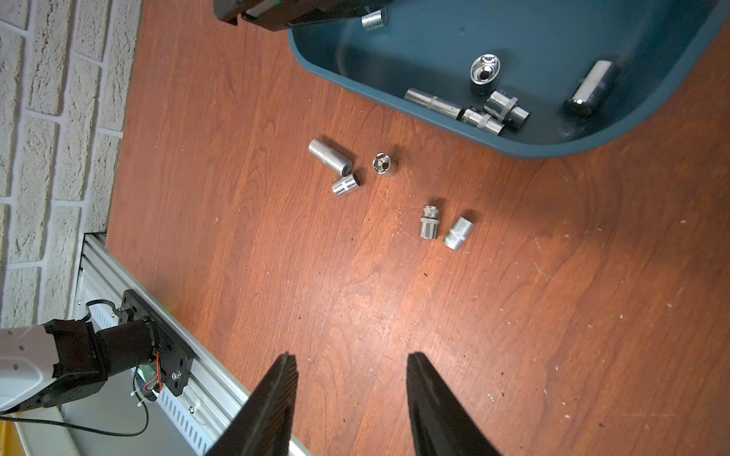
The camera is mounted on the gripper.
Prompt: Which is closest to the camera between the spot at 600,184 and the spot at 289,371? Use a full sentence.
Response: Depth-wise, of the spot at 600,184 and the spot at 289,371, the nearer is the spot at 289,371.

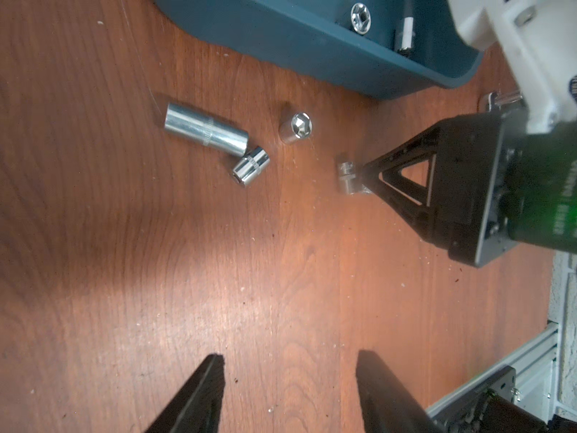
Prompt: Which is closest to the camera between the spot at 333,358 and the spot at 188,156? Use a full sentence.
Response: Depth-wise, of the spot at 333,358 and the spot at 188,156, the nearer is the spot at 188,156.

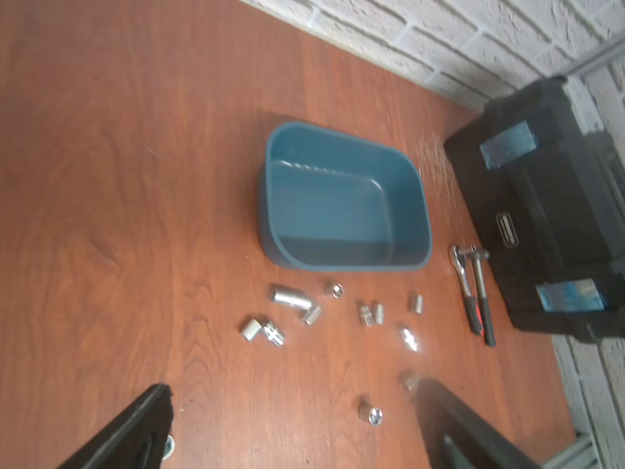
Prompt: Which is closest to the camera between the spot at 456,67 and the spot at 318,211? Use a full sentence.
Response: Depth-wise, of the spot at 456,67 and the spot at 318,211, the nearer is the spot at 318,211.

